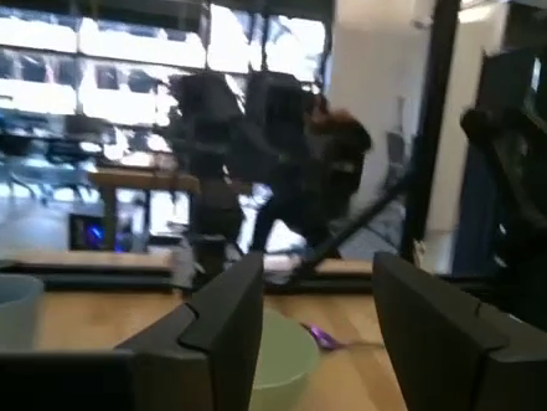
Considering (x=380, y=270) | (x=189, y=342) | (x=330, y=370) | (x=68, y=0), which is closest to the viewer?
(x=189, y=342)

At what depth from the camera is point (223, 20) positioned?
401.5 centimetres

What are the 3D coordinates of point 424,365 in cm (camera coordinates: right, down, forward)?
(2.9, 3.1, 7.6)

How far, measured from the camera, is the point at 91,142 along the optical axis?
13.402 feet

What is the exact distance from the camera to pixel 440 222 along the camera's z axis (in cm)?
349.2

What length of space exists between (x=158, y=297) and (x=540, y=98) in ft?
9.159

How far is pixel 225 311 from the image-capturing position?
7.1 centimetres

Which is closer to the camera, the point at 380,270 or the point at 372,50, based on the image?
the point at 380,270

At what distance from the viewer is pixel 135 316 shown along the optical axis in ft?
2.016

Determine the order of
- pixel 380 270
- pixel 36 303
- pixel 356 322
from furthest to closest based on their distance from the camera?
pixel 356 322, pixel 36 303, pixel 380 270

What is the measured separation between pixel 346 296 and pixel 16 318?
1.735 ft

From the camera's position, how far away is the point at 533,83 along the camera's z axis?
8.471 feet

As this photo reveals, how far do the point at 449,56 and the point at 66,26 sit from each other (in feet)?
14.410

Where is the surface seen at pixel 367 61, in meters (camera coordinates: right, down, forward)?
(0.987, -1.504, 4.149)

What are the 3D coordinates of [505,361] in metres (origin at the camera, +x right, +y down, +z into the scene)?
(0.032, 0.021, 0.054)

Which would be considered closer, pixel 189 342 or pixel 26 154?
pixel 189 342

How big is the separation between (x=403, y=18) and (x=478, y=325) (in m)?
4.689

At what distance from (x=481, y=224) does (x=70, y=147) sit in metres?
3.833

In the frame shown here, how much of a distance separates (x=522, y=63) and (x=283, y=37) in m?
2.241

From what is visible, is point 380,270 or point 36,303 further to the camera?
point 36,303

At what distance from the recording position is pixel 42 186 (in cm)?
409.2

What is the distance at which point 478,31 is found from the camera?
3940 millimetres

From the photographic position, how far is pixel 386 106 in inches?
166.19
